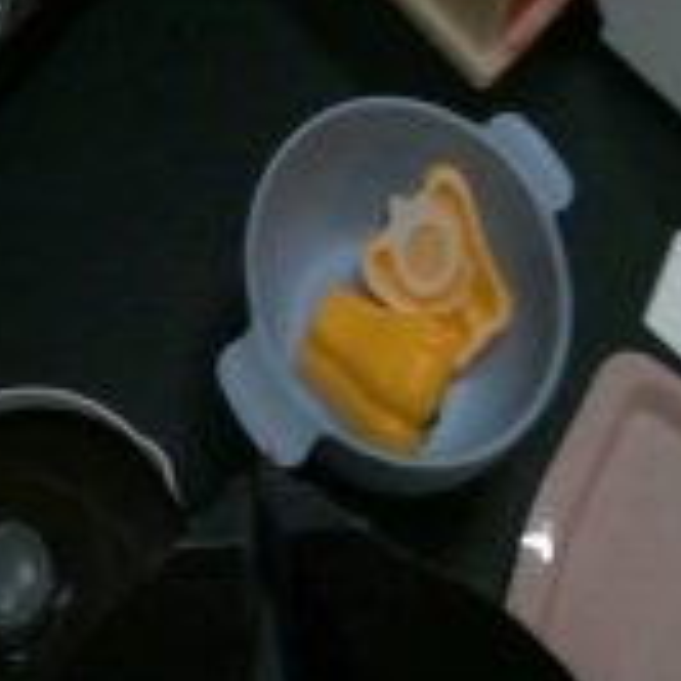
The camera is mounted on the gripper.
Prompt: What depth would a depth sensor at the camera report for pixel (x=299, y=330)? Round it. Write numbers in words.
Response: thirty-one centimetres

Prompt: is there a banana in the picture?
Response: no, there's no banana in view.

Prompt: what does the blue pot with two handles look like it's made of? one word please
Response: plastic

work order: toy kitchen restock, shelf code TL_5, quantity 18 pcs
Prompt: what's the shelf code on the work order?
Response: it's TL_5

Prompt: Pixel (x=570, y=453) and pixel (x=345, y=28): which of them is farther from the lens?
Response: pixel (x=345, y=28)

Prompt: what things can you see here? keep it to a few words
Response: blue pot, yellow toy pepper halves, pink tray, dark pot-like item

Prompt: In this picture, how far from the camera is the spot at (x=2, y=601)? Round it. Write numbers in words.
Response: twenty-one centimetres

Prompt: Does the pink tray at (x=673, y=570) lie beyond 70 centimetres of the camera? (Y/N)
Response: N

